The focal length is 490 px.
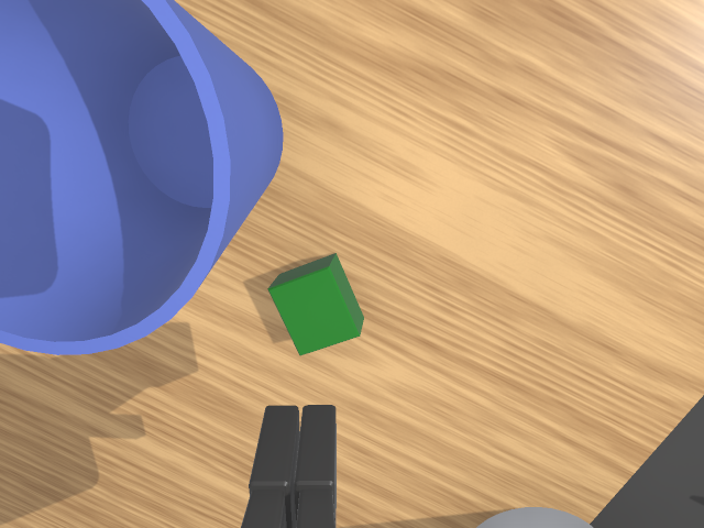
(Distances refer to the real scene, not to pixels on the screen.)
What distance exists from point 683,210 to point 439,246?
79 mm

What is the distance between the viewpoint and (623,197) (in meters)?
0.159

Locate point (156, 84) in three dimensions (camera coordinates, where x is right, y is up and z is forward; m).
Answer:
(-0.064, 0.059, 0.162)

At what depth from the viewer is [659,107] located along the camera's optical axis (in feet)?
0.493

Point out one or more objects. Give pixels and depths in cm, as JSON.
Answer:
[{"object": "block", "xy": [317, 305], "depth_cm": 16.5}, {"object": "cup", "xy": [119, 166], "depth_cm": 16.2}]

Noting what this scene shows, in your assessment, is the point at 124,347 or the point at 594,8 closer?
the point at 594,8

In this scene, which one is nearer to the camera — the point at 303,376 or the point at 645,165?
the point at 645,165

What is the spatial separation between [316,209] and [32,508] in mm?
202

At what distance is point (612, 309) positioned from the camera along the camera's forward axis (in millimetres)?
171

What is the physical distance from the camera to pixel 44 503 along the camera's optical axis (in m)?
0.230

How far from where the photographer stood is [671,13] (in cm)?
14.3

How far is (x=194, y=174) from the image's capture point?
169 mm

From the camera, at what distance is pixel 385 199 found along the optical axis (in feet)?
0.553

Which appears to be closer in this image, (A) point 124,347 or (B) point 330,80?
(B) point 330,80

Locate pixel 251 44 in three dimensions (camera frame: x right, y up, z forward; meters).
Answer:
(-0.032, 0.071, 0.158)

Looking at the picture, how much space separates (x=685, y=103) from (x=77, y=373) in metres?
0.243

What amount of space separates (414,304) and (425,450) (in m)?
0.063

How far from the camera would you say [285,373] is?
194 mm
